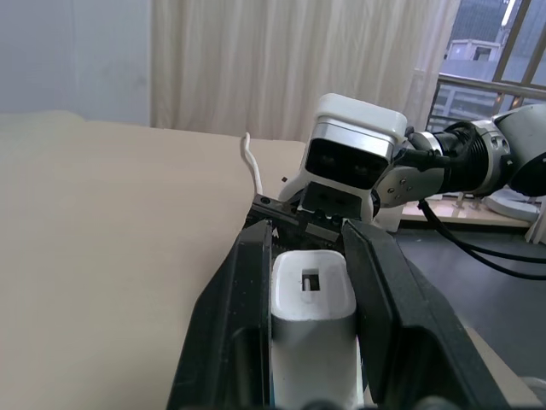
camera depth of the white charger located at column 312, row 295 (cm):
8.4
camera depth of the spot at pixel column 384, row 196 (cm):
26.5
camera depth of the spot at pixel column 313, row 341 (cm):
8.0
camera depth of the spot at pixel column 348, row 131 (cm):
16.7
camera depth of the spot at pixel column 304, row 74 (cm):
131.0
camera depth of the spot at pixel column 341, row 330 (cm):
7.9
